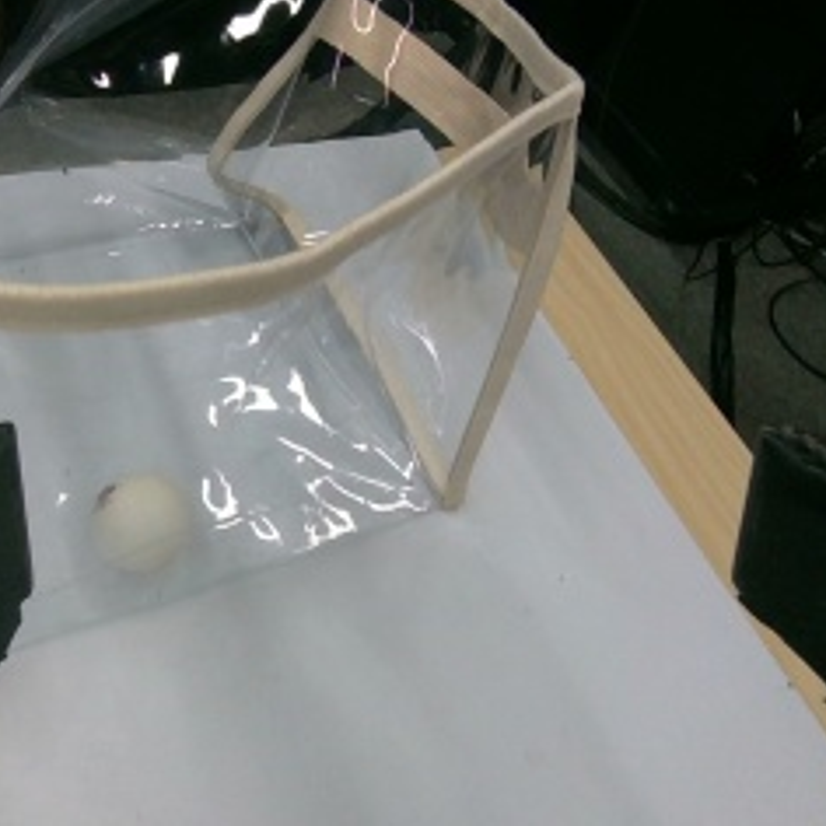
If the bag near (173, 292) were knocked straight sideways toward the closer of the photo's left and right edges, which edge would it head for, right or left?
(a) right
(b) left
(b) left

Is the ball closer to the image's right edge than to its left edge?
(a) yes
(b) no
(b) no

